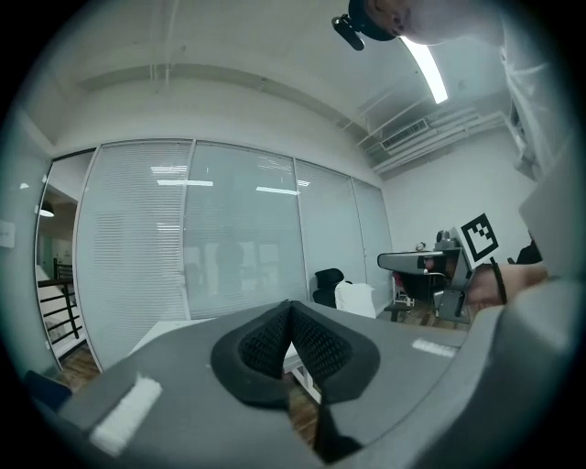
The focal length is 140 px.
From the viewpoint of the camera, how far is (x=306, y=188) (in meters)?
1.532

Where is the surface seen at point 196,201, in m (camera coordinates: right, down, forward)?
(-0.765, -0.246, 0.947)

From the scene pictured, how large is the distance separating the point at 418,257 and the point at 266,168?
1.429 metres

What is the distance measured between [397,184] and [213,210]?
3355 mm

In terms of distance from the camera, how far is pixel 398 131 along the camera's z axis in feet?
5.826

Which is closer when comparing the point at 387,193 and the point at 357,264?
the point at 357,264

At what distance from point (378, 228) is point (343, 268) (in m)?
1.241

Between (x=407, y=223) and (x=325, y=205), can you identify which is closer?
(x=325, y=205)

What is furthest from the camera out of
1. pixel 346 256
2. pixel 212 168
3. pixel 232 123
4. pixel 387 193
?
pixel 387 193

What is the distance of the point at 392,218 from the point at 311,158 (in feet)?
7.093

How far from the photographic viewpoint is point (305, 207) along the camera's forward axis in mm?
1475

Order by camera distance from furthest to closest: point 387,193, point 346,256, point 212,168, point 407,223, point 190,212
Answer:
1. point 387,193
2. point 407,223
3. point 346,256
4. point 212,168
5. point 190,212

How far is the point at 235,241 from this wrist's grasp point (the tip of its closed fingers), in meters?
1.062

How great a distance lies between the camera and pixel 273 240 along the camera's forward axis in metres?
1.226

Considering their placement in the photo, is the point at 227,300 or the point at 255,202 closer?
the point at 227,300

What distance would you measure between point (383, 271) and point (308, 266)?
1.689 meters

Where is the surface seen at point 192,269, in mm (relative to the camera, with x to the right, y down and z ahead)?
(-737, 270, 864)

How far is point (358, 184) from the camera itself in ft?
7.073

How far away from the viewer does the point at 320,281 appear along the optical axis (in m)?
1.279

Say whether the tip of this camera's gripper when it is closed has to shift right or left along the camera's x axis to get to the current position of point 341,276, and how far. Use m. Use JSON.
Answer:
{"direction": "right", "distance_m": 0.509}

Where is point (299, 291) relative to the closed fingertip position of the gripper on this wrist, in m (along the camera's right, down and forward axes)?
(0.056, 0.515, 1.160)

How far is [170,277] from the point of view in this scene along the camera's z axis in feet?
2.532

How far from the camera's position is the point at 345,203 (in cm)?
186.3

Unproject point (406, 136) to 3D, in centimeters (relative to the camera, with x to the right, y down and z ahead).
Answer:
(201.0, -171.8, 171.6)

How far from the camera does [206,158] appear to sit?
1022 mm

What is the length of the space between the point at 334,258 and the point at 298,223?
612 mm

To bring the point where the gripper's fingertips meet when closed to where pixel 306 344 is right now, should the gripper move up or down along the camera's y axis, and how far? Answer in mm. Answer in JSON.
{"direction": "down", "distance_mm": 26}
